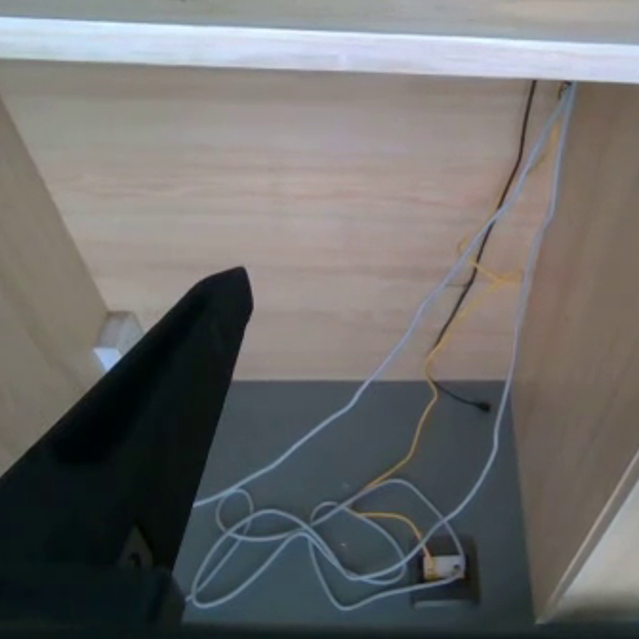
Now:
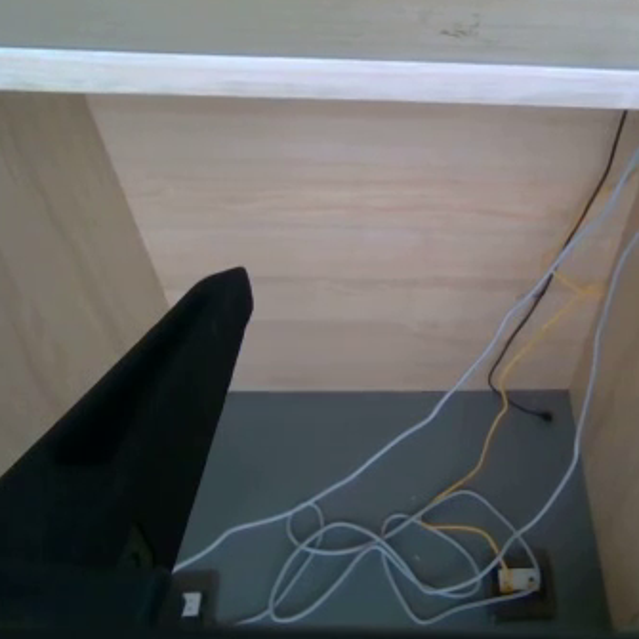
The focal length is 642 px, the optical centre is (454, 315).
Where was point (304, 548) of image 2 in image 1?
[231, 534]
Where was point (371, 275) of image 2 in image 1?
[296, 262]
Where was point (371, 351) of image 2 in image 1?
[305, 339]
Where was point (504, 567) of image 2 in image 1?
[427, 554]
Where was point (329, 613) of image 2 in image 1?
[252, 598]
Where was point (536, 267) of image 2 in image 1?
[462, 255]
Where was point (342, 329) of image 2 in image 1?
[274, 316]
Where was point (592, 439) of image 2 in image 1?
[522, 429]
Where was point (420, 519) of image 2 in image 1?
[349, 507]
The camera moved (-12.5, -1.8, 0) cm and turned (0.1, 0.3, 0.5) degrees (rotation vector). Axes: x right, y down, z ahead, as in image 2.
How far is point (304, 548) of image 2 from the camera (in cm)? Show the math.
Same point in image 1: (231, 534)
Lens distortion: small
With the camera's turn undone = (231, 534) rotated by (-0.1, -0.3, -0.5) degrees = (229, 538)
Parallax in x = 229 − 304 = -75 px
Pixels from centre = 229 − 454 = -225 px
Depth = (focal length × move right − pixels from centre × move ahead) ÷ parallax = (642 × (-12.5) − (-225) × 0) ÷ (-75) = (-8025 − 0) ÷ (-75) = -8025 ÷ (-75) = 107.0 cm
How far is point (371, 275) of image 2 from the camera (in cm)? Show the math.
Same point in image 1: (296, 262)
Lens distortion: small
With the camera's turn undone = (296, 262) rotated by (-0.1, -0.3, -0.5) degrees = (292, 264)
Parallax in x = 292 − 371 = -79 px
Pixels from centre = 292 − 454 = -162 px
Depth = (focal length × move right − pixels from centre × move ahead) ÷ parallax = (642 × (-12.5) − (-162) × 0) ÷ (-79) = (-8025 − 0) ÷ (-79) = -8025 ÷ (-79) = 101.6 cm
